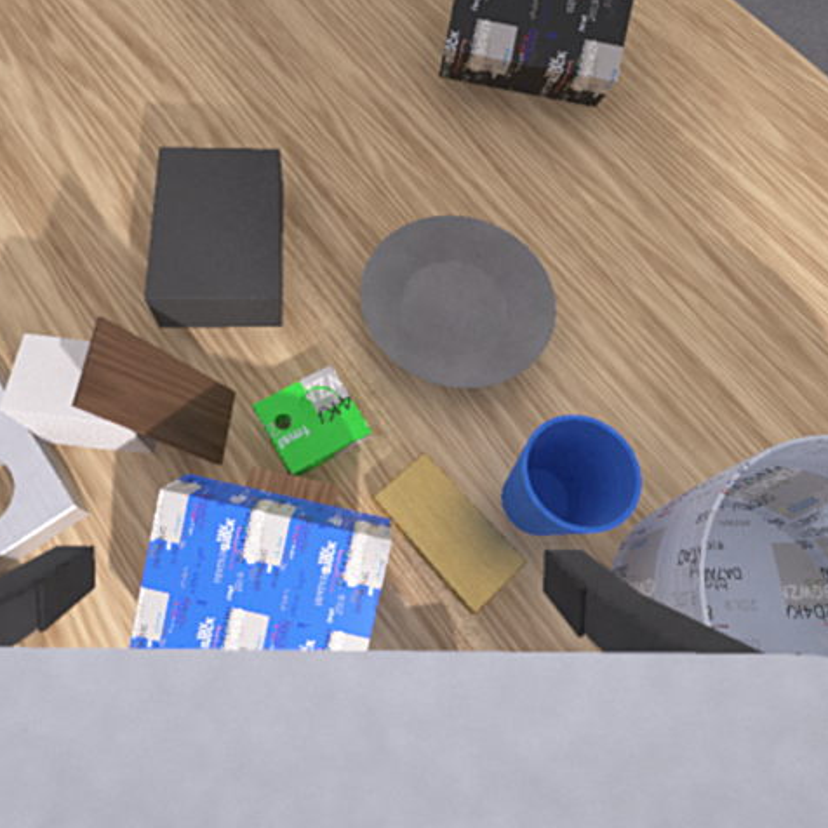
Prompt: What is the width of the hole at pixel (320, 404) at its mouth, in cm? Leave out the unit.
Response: 3

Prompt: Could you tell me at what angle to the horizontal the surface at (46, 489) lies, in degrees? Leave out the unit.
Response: 0

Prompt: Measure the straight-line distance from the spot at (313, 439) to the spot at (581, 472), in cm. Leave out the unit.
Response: 18

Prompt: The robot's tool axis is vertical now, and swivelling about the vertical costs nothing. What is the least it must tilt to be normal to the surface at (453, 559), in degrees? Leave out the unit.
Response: 0

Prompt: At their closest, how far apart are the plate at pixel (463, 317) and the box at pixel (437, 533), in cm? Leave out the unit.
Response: 5

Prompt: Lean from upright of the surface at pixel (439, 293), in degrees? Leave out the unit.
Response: 90

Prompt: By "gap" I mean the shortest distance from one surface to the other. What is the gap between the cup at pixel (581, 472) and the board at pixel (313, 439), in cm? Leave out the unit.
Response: 9

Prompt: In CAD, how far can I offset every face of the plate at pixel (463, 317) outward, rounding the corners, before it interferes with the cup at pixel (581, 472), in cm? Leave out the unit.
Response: 5

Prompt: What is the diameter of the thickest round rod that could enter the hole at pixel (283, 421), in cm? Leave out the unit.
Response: 1

